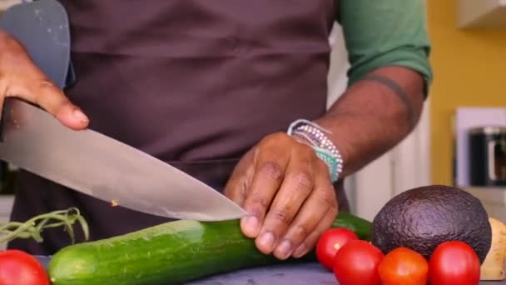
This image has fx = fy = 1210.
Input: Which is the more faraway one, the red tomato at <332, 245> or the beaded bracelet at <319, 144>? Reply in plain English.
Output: The beaded bracelet lies farther out.
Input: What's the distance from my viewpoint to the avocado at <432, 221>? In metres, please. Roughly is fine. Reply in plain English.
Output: Depth: 0.98 m.
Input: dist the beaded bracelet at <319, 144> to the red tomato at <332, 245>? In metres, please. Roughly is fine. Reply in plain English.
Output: roughly 0.19 m
